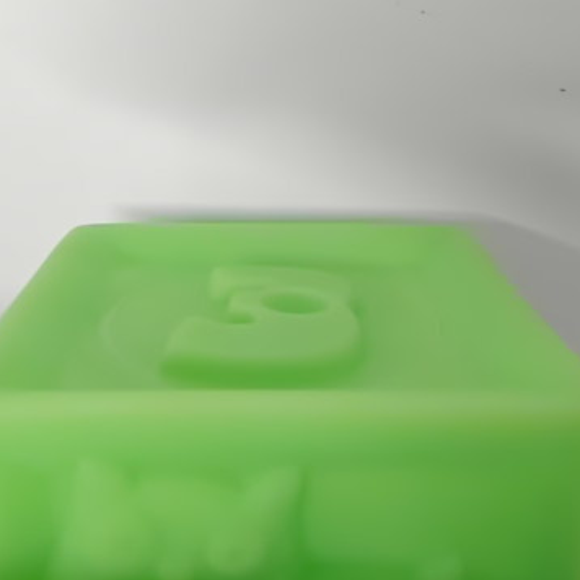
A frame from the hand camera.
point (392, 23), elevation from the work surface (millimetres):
0
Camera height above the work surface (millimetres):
118
